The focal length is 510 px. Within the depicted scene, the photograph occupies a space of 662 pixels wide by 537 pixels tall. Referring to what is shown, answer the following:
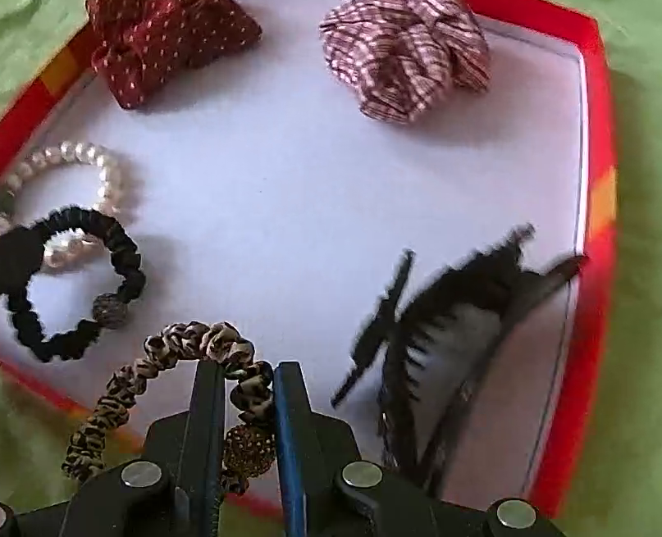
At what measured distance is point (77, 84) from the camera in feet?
0.757

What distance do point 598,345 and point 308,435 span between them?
3.86 inches

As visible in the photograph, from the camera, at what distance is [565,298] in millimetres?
172

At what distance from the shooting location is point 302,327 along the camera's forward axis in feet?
0.557

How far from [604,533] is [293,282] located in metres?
0.144

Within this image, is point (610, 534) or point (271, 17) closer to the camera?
point (610, 534)

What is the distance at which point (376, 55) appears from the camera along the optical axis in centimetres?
18.6

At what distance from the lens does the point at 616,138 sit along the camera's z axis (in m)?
0.212

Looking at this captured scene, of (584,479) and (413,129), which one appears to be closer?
(584,479)

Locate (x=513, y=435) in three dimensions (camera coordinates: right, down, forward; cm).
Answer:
(6.1, 5.4, 15.0)

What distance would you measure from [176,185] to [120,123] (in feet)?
0.177

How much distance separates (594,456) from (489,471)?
41 millimetres

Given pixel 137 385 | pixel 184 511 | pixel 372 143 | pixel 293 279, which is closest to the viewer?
pixel 184 511

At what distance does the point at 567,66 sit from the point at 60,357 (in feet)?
0.905

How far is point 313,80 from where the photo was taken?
0.226m

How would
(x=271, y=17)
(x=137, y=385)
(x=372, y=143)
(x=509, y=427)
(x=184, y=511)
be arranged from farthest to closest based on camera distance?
(x=271, y=17), (x=372, y=143), (x=509, y=427), (x=137, y=385), (x=184, y=511)

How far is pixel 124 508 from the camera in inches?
2.67

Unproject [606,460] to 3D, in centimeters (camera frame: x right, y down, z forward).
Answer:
(9.8, 6.6, 14.6)

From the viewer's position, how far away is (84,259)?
7.24 inches

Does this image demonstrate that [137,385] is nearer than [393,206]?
Yes

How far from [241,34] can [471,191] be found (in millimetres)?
138

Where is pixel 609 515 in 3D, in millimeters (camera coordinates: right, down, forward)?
(98, 82, 137)

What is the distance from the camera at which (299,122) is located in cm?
21.4
